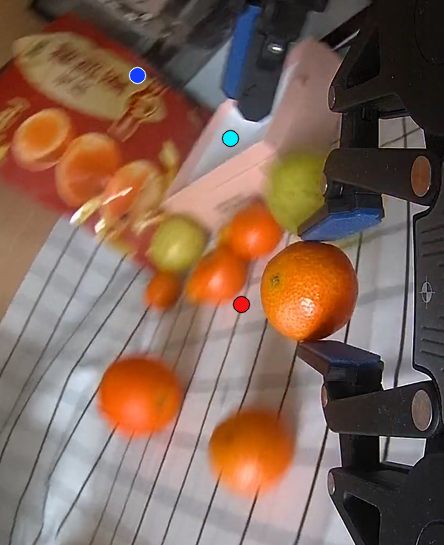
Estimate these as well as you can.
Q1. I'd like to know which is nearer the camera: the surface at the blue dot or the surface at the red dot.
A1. The surface at the red dot

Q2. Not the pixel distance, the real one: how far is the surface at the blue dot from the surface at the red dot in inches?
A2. Approx. 14.5 inches

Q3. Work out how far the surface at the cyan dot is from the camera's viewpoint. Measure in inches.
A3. Approx. 21.5 inches

